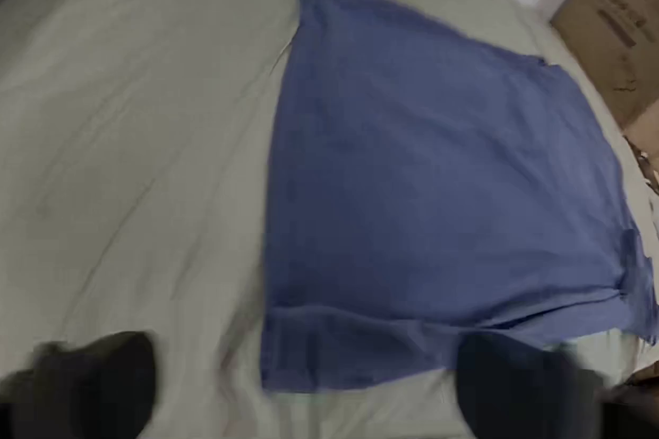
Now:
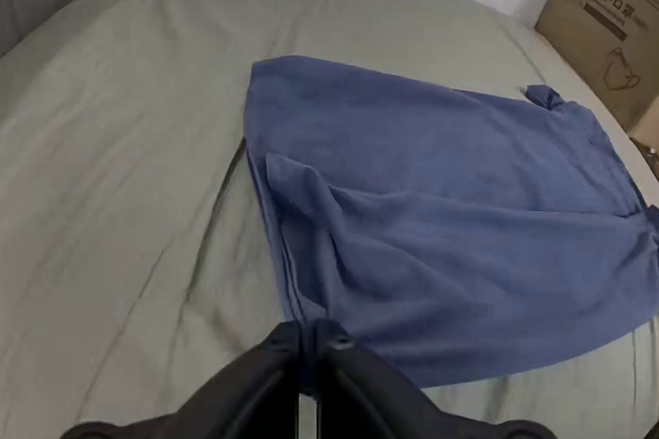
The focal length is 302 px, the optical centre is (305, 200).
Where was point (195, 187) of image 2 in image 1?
[246, 66]
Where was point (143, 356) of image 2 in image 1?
[188, 185]
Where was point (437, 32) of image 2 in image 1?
[456, 1]
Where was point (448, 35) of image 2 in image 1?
[466, 6]
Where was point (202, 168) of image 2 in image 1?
[253, 54]
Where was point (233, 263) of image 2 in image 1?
[278, 122]
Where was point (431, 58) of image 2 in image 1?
[449, 18]
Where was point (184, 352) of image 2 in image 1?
[228, 183]
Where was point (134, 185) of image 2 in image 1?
[191, 59]
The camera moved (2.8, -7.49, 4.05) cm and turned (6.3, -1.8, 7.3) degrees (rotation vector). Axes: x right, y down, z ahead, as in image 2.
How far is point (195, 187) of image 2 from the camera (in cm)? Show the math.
In image 1: (246, 66)
Lens distortion: too large to triangulate
Estimated depth ≈ 22.4 cm
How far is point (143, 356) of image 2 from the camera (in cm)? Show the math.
In image 1: (188, 185)
Lens distortion: too large to triangulate
Estimated depth ≈ 15.2 cm
